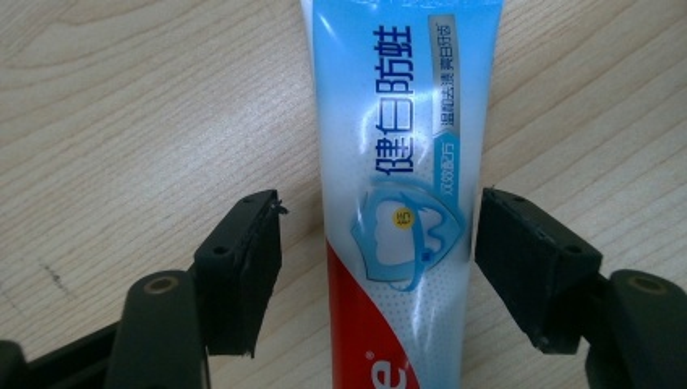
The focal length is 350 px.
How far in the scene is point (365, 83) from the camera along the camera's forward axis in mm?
95

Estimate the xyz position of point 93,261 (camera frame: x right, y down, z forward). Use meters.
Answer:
(-0.092, 0.025, 0.128)

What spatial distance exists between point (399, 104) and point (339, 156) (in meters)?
0.021

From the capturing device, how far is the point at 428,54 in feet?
0.315

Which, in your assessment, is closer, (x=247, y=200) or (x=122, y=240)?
(x=247, y=200)

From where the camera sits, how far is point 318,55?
98 millimetres

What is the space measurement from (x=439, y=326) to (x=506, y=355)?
0.062 m

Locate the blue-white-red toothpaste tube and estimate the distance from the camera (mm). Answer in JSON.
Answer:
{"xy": [397, 201], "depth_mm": 95}

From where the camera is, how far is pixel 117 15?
0.367 feet

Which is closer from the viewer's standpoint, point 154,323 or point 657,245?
point 154,323

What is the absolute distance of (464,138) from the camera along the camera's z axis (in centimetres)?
9.7

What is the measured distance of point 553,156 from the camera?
0.372 feet

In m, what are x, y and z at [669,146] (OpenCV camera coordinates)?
(0.104, -0.015, 0.111)

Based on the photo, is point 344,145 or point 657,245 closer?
point 344,145

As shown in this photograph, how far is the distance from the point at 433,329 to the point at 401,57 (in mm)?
71

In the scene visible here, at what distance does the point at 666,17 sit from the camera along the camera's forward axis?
0.105 m

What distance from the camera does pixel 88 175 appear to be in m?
0.122

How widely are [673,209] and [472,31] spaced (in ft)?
0.300
